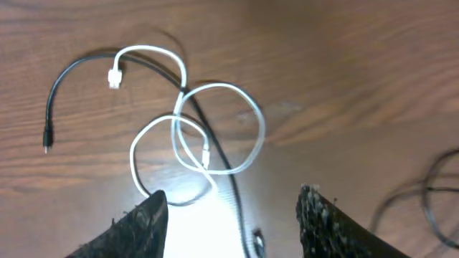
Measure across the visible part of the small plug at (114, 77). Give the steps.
True size ≈ 2.3 cm
Opposite edges: (114, 69), (114, 88)
Apparent size = 88 − 69 = 19 px
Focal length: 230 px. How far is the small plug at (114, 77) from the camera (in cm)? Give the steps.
Depth = focal length × true size / apparent size = 230 × 2.3 / 19 = 27.8 cm
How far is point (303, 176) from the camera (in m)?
0.312
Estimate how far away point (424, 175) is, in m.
0.317
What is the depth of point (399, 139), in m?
0.309
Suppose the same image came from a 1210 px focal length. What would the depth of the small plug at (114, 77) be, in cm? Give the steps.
Depth = focal length × true size / apparent size = 1210 × 2.3 / 19 = 146.5 cm
